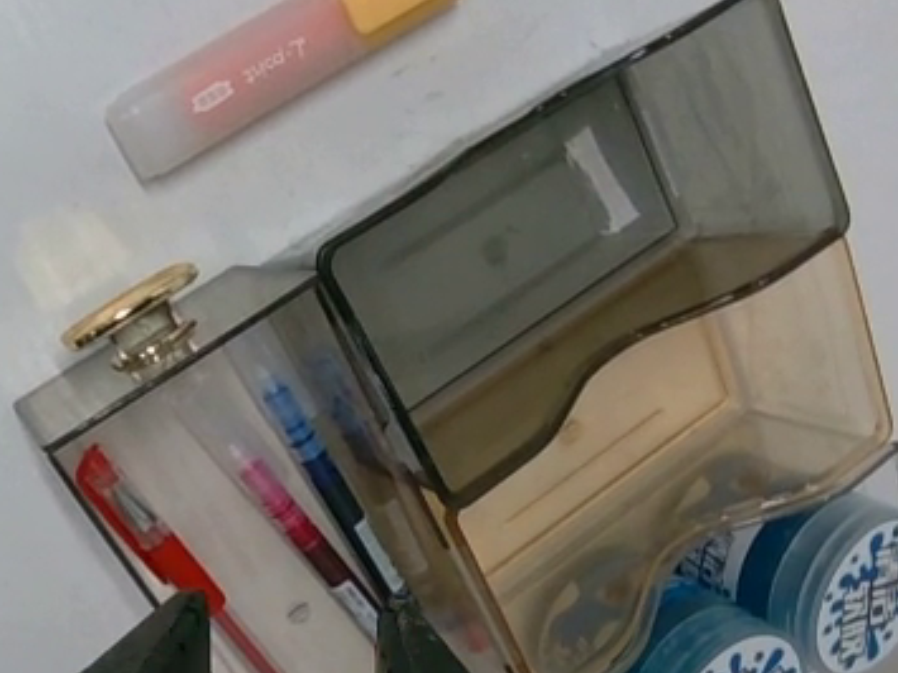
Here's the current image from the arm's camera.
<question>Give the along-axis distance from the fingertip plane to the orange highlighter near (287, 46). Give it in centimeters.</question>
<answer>19.3</answer>
